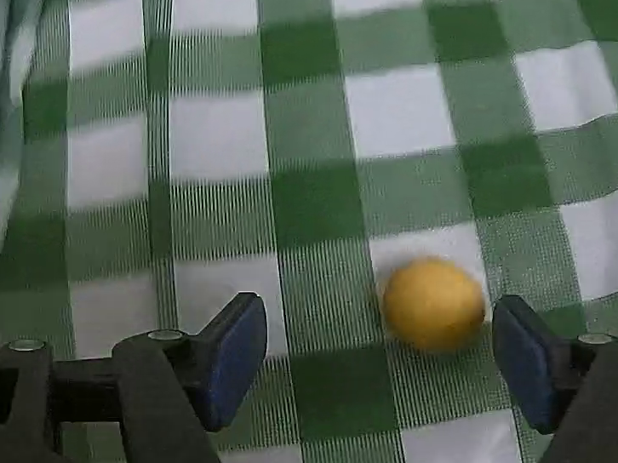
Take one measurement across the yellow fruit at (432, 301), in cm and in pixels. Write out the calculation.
Physical span ≈ 2.7 cm
Endpoints: (432, 256), (432, 354)
Apparent span = 354 - 256 = 98 px
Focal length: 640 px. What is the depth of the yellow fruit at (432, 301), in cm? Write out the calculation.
Depth = focal length * physical span / apparent span = 640 * 2.7 / 98 = 17.6 cm
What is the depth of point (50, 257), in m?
0.192
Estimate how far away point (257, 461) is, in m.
0.168
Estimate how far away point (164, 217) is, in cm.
19.6
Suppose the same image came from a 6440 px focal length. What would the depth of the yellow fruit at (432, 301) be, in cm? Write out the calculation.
Depth = focal length * physical span / apparent span = 6440 * 2.7 / 98 = 177.4 cm
